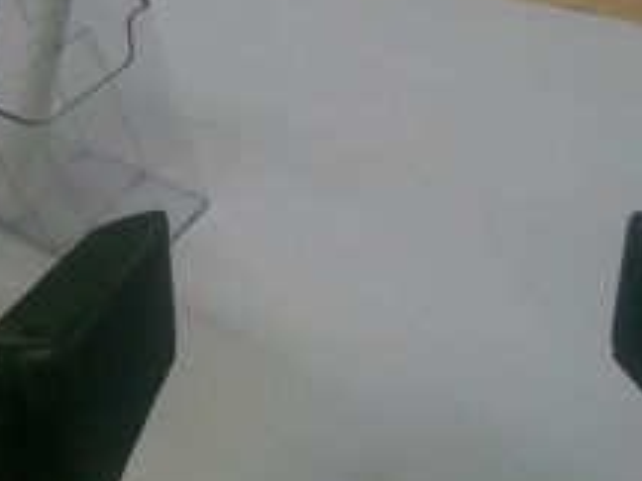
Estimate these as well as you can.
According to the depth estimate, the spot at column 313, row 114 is 34.1 centimeters from the camera.
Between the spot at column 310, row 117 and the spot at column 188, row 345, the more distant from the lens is the spot at column 310, row 117.
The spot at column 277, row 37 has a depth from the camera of 39.7 centimeters.
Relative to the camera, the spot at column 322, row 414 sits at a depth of 22.4 centimeters.
